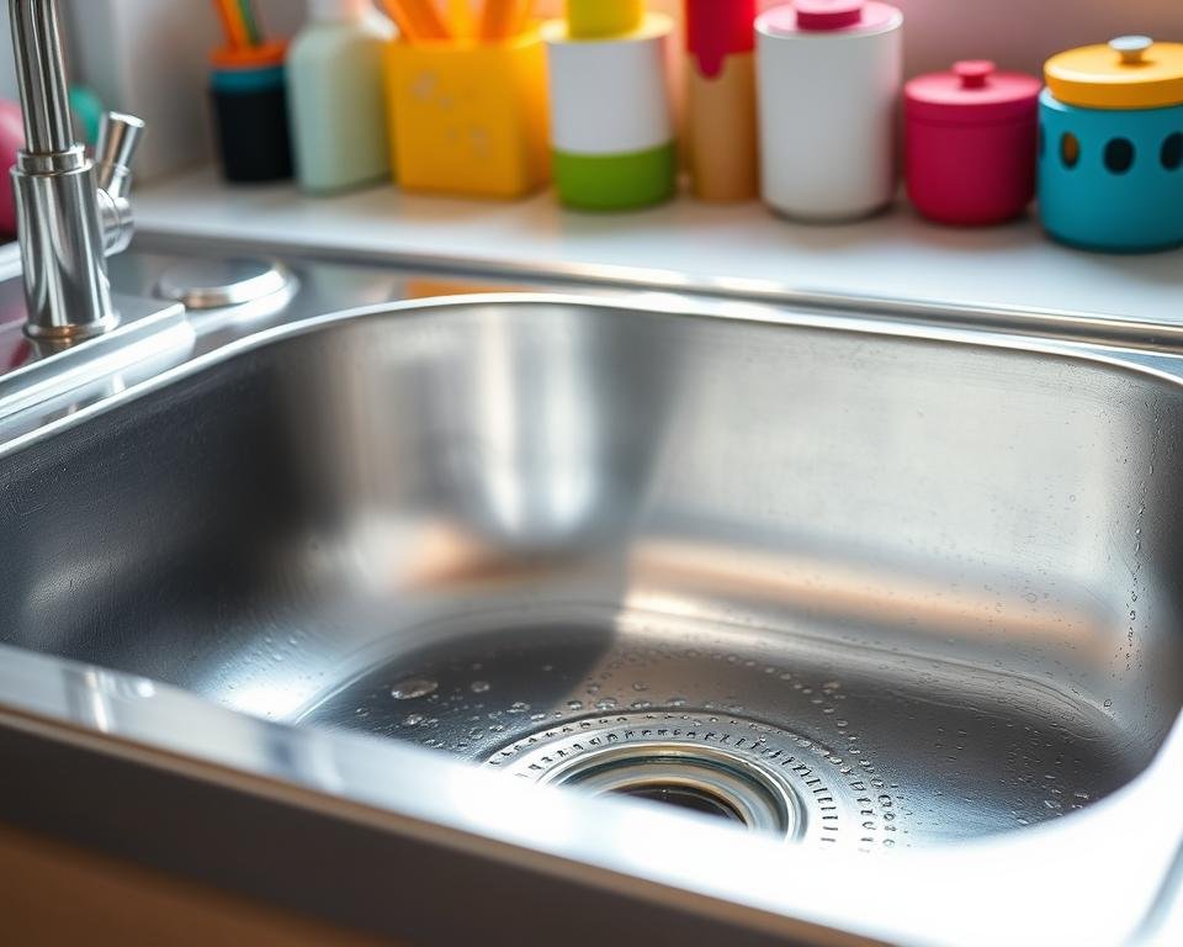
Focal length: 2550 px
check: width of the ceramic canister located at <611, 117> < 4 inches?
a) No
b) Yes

b)

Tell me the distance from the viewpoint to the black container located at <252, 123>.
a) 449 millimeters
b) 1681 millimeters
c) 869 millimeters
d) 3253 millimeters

b)

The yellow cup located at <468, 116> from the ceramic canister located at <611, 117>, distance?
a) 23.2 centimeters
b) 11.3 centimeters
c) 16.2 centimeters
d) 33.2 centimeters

b)

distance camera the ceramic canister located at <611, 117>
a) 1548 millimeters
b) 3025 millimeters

a)

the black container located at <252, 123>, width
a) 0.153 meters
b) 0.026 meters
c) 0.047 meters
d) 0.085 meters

c)

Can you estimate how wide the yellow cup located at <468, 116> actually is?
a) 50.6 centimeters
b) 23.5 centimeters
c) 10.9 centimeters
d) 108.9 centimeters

c)

